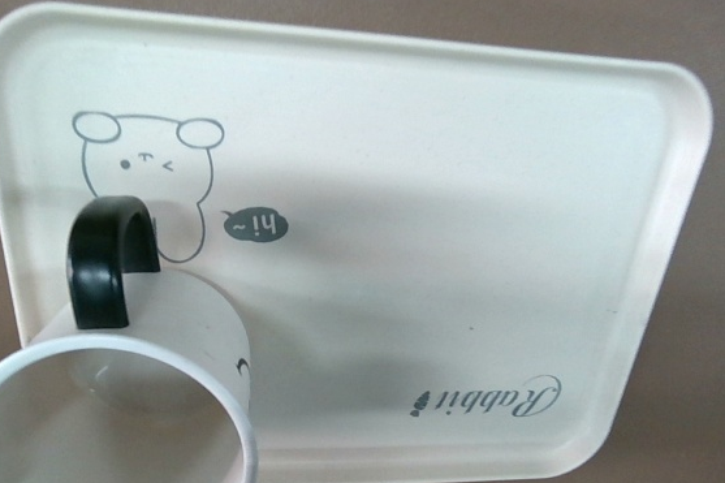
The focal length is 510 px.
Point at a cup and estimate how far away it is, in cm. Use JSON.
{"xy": [124, 401], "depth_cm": 25.2}
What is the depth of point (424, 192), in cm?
22.9
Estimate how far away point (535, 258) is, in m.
0.249
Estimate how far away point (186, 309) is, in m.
0.191
